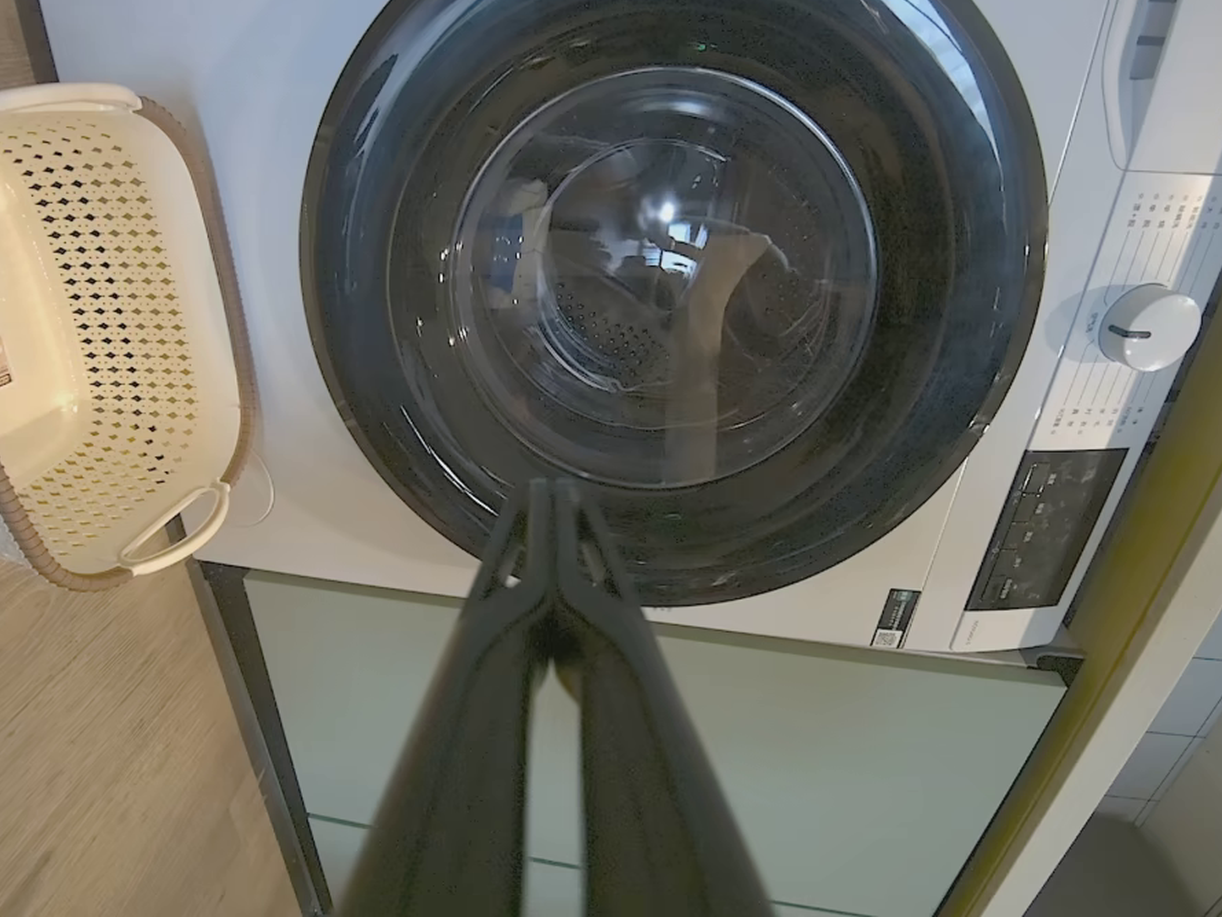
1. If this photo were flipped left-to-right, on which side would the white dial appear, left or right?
left
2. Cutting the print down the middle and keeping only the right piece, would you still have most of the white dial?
yes
